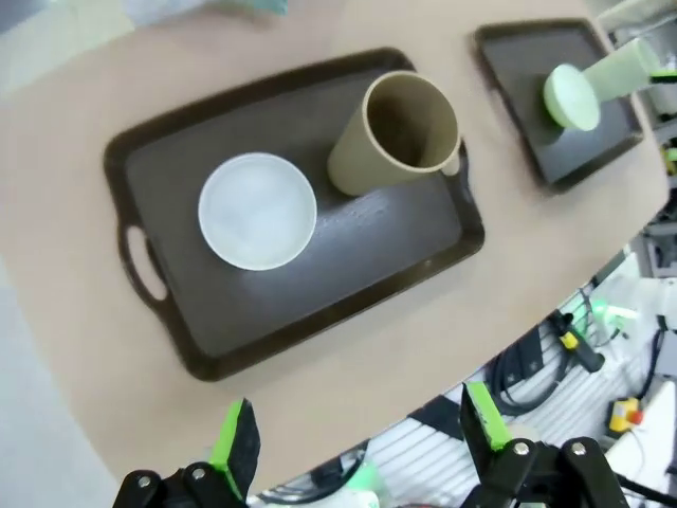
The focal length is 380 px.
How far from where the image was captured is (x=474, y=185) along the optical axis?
1.744 feet

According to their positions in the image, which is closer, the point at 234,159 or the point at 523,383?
the point at 234,159

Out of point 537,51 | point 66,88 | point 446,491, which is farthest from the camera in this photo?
point 446,491

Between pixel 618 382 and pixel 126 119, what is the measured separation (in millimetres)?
1249

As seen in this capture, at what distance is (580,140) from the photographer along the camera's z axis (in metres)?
0.567

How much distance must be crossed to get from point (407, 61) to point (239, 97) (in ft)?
0.806

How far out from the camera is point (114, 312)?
361 millimetres

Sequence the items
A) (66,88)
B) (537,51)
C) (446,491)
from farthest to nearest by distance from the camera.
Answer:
1. (446,491)
2. (537,51)
3. (66,88)

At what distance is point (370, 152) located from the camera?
0.992 feet

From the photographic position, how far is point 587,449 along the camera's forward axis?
7.9cm

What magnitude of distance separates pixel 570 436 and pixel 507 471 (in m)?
1.006

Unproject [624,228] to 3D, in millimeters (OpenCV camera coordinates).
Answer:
(632, -74, 657)

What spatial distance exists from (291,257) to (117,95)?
27.6cm

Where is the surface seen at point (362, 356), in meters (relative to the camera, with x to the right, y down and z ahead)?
(0.038, 0.117, 0.466)

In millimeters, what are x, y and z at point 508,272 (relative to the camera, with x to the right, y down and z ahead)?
(276, 16, 558)

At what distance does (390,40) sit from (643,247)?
224.0 centimetres

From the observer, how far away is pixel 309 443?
1.451 ft

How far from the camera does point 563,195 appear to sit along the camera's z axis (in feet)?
1.932

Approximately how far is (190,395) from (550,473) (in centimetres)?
38.9

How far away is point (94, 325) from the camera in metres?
0.353

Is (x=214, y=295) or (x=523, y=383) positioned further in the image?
(x=523, y=383)

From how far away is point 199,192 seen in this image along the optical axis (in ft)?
1.293

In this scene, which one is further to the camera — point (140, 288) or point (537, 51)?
point (537, 51)
